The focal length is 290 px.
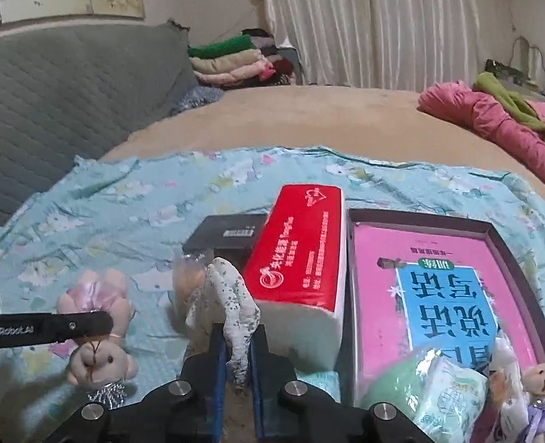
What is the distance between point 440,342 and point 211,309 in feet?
0.720

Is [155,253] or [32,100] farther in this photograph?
[32,100]

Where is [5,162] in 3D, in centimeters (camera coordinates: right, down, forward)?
(-66.8, -18.4, 48.0)

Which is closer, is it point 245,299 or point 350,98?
point 245,299

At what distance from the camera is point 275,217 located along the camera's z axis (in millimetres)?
264

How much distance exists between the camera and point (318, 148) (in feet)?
2.047

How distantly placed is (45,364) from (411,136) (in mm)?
932

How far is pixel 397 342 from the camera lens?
222mm

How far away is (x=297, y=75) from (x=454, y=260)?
102.57 inches

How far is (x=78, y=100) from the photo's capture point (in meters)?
0.757

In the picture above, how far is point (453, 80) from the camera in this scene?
2324mm

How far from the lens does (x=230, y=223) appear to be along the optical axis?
1.009ft

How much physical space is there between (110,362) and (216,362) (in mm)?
134

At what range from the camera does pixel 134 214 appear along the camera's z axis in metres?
0.466

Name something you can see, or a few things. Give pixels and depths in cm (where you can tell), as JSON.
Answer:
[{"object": "clear bag", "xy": [186, 284]}, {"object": "dark box", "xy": [223, 233], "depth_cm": 29.0}, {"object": "white speckled soft toy", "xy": [233, 302], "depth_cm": 11.9}, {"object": "dark tray", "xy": [511, 267]}, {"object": "tissue packet", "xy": [445, 399], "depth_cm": 14.6}, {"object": "red tissue pack", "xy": [297, 256], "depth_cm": 21.1}]

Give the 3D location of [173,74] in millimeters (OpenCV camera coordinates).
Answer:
(-535, -863, 1416)

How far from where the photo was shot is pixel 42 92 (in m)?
0.598

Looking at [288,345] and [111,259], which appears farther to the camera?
[111,259]
